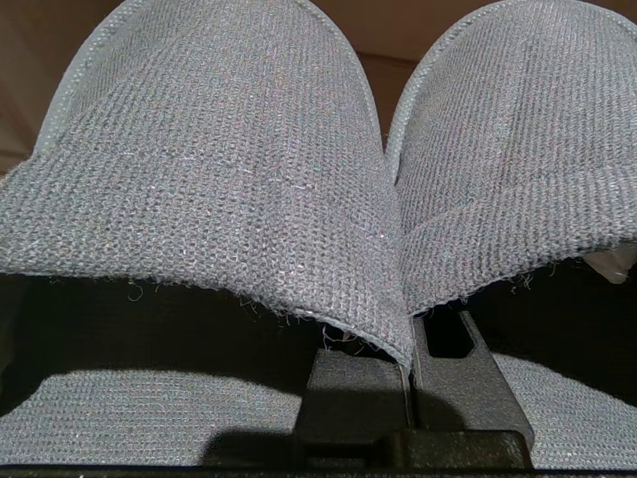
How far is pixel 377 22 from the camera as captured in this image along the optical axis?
1.008m

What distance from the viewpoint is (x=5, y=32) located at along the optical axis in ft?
2.089

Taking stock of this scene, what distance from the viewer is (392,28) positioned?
1.014 m

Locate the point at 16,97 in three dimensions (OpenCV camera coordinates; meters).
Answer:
(-0.457, -0.214, 0.681)

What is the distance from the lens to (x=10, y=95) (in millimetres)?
674

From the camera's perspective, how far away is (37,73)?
27.92 inches

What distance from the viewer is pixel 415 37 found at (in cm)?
102.1

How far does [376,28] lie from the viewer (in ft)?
3.351

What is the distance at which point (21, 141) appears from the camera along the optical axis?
30.82 inches

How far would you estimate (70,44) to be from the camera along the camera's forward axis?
0.768 metres
